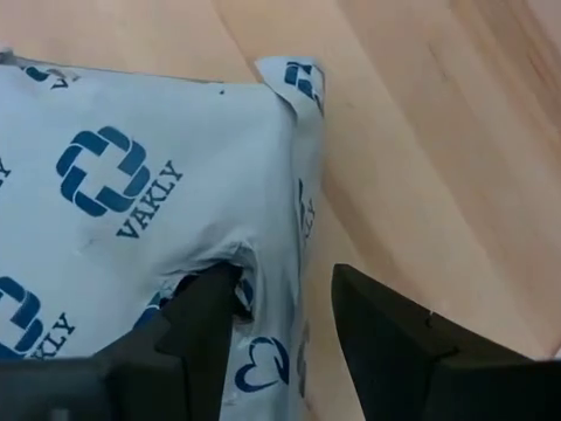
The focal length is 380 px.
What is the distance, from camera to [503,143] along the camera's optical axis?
16.4 centimetres

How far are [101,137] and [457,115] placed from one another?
0.138m

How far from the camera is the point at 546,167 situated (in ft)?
0.547

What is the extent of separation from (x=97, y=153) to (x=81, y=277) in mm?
35

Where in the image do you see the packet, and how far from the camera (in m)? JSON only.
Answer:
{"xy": [106, 222], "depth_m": 0.102}

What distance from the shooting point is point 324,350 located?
0.144 metres

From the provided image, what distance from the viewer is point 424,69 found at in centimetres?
16.1

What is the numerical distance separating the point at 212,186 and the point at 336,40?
91 mm

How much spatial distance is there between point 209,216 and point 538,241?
5.48 inches

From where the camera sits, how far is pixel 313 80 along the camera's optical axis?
118 mm

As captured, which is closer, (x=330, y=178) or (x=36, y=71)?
(x=36, y=71)

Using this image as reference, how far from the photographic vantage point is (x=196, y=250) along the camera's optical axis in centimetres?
10.1

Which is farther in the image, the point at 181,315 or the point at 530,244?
the point at 530,244

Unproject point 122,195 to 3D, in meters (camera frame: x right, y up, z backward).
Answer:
(-0.044, 0.004, -0.102)

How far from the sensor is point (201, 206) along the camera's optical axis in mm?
102

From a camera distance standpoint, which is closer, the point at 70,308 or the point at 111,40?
the point at 70,308

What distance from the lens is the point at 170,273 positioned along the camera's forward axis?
0.332 ft

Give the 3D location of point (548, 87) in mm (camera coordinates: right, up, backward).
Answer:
(114, 52, -170)
